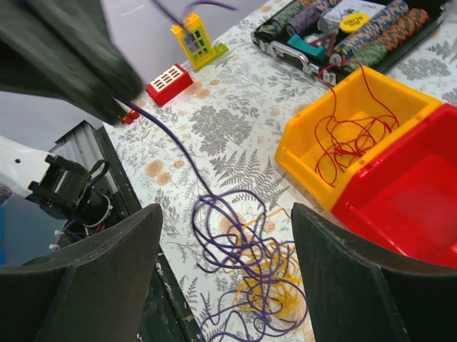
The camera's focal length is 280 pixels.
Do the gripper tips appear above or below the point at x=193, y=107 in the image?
Below
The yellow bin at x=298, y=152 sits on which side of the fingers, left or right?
Right
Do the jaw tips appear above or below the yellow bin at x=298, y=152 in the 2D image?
Below
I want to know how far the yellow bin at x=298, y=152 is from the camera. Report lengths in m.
0.434 metres
